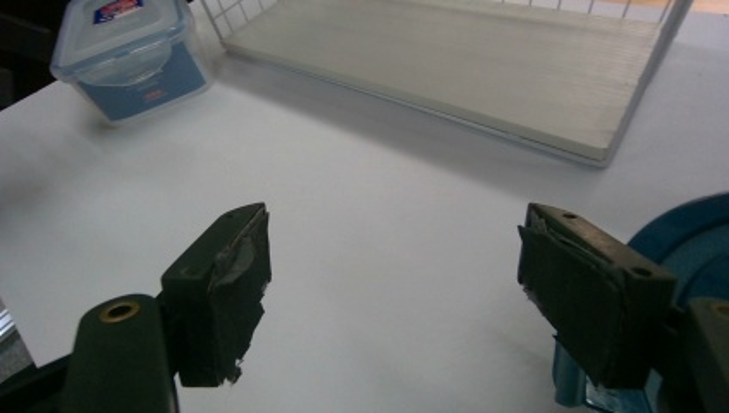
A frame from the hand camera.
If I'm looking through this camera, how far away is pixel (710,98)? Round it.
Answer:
About 10 in.
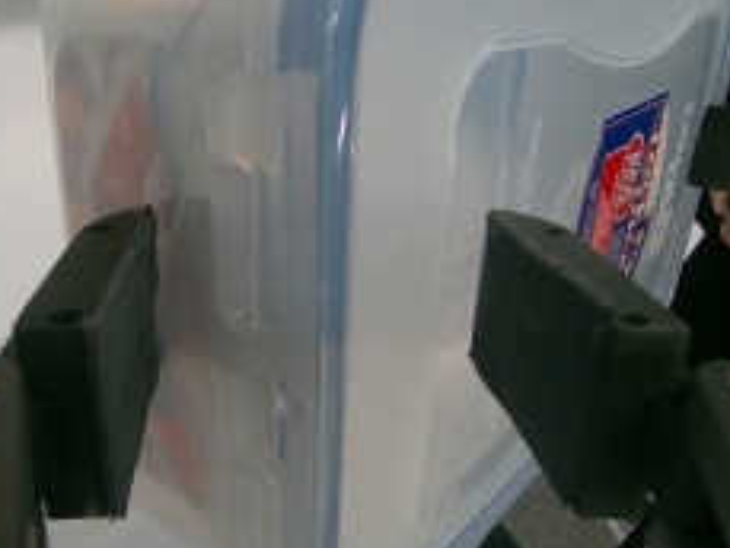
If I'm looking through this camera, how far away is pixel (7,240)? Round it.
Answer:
About 8 in.
